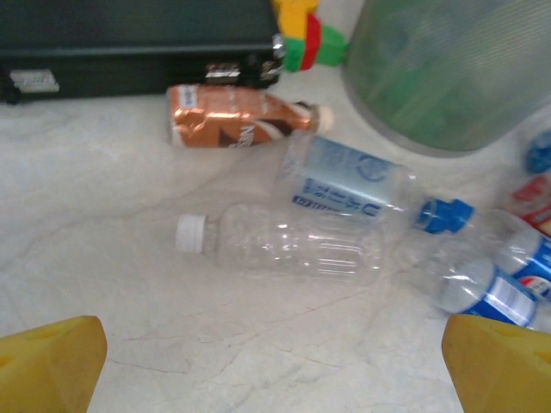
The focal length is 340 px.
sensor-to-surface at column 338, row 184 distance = 28 cm
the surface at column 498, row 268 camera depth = 27 cm
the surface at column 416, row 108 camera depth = 34 cm
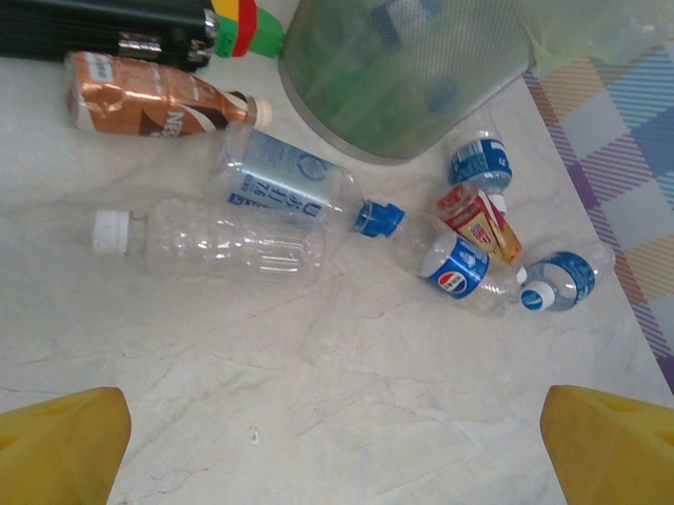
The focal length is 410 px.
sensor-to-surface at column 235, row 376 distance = 31 cm
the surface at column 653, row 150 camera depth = 64 cm
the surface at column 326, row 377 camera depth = 35 cm
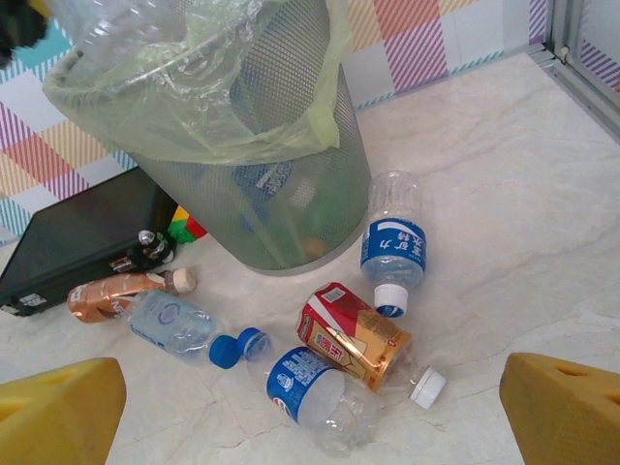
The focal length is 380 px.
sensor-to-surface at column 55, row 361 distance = 53 cm
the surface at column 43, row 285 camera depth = 56 cm
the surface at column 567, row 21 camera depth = 55 cm
